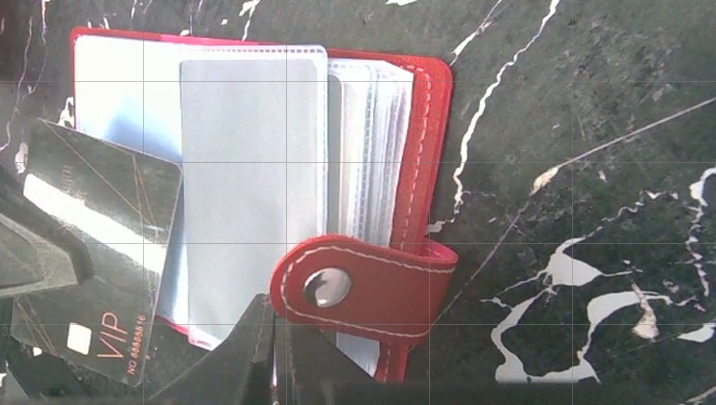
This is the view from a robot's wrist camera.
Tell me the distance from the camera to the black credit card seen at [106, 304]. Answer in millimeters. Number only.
185

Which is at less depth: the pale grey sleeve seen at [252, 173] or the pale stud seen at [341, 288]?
pale stud

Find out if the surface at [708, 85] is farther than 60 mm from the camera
Yes.

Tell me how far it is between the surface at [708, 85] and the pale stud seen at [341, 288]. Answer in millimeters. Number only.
76

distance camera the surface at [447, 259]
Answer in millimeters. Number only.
132

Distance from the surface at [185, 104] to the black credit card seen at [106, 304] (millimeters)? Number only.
77

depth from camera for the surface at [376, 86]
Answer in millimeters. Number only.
129

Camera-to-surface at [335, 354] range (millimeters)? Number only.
98

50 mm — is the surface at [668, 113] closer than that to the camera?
No.

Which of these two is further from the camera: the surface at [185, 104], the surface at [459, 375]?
surface at [185, 104]

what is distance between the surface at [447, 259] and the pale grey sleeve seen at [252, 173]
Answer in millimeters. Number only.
56

